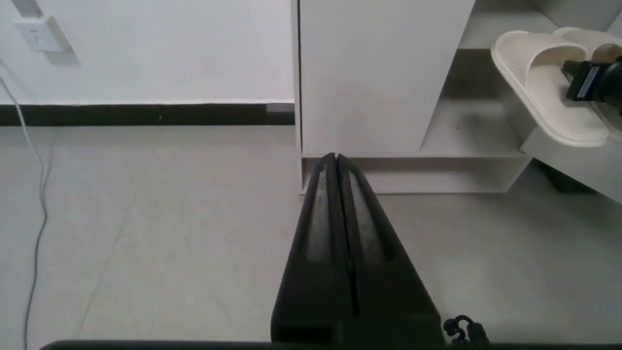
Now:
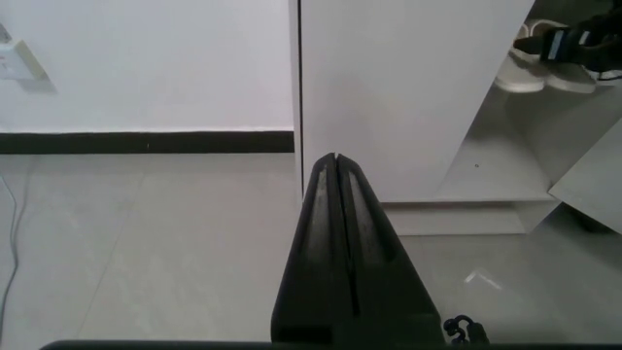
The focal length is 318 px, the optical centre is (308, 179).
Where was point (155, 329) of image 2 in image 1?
[171, 269]
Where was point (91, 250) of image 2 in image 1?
[112, 206]
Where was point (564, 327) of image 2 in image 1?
[533, 268]
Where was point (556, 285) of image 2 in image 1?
[528, 235]
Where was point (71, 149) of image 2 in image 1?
[90, 120]
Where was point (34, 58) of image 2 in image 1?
[62, 33]
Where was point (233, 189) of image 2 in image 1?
[239, 155]
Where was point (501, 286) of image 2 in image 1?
[479, 235]
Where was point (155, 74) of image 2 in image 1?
[169, 48]
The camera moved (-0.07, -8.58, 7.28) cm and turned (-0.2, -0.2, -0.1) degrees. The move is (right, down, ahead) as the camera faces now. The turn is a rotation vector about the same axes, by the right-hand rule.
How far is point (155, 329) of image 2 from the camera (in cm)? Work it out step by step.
In image 1: (171, 269)
Lens distortion: small
Corrected for the turn = (171, 269) rotated by (0.2, 0.2, 0.1) degrees = (172, 267)
Parallax in y = 267 - 329 = -62 px
Pixels from centre = 267 - 179 = 88 px
Depth = (focal length * move down - pixels from centre * move ahead) / parallax = (318 * (-8.58) - 88 * 7.28) / (-62) = (-2728.44 - 640.64) / (-62) = -3369.08 / (-62) = 54.3 cm
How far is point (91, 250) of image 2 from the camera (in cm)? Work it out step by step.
In image 1: (112, 206)
Lens distortion: small
Corrected for the turn = (112, 206) rotated by (0.2, 0.2, 0.1) degrees = (114, 204)
Parallax in y = 204 - 250 = -46 px
Pixels from centre = 204 - 179 = 25 px
Depth = (focal length * move down - pixels from centre * move ahead) / parallax = (318 * (-8.58) - 25 * 7.28) / (-46) = (-2728.44 - 182) / (-46) = -2910.44 / (-46) = 63.3 cm
